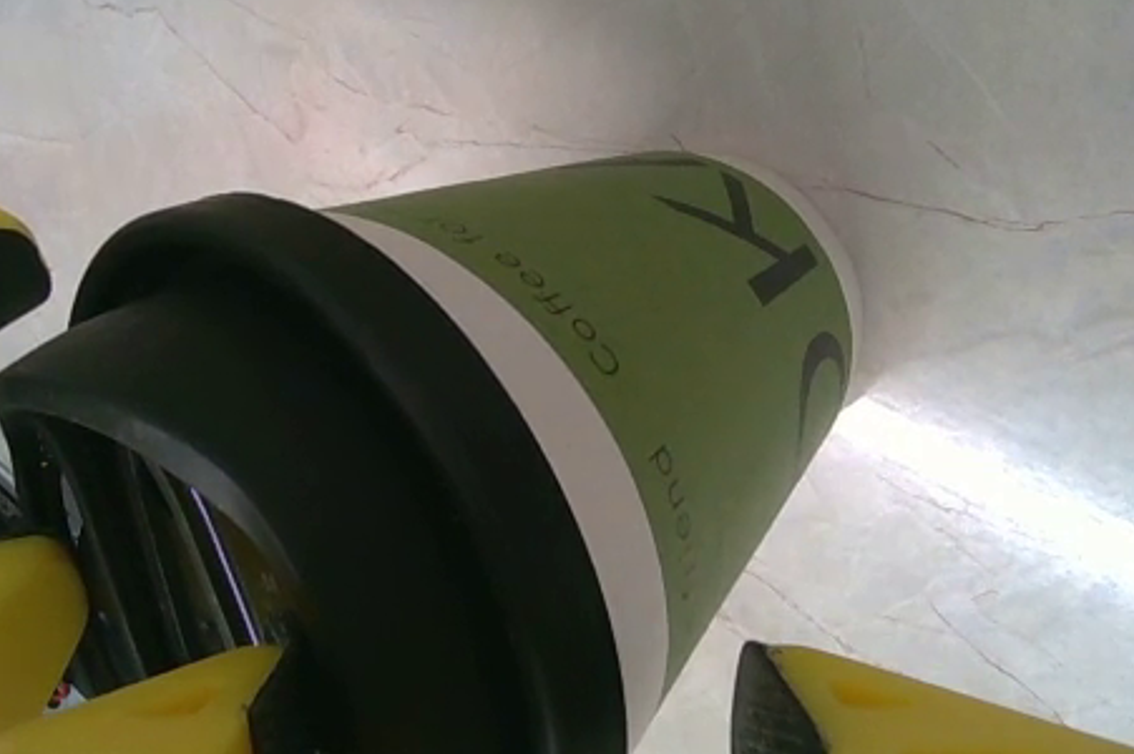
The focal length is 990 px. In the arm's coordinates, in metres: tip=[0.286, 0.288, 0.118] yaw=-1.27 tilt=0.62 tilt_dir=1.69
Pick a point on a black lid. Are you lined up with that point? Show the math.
Black lid: at (345, 498)
Where the gripper would land if lowered vertically: (524, 697)
Error right in the image ~ -0.011 m
Error up in the image ~ 0.022 m
Image right, in the arm's axes = (cos(yaw), sin(yaw)) = (cos(-1.27), sin(-1.27)) = (0.296, -0.955)
Image up, in the arm's axes = (-sin(yaw), cos(yaw)) = (0.955, 0.296)
Move = error right * image right + error up * image up = -0.011 * (0.296, -0.955) + 0.022 * (0.955, 0.296) = (0.018, 0.017) m
New position = tip + move = (0.286, 0.288) + (0.018, 0.017) = (0.304, 0.305) m
Distance to move = sqrt(0.018**2 + 0.017**2) = 0.025 m
Lined up (within 0.02 m)? 0.025 >= 0.02, so no
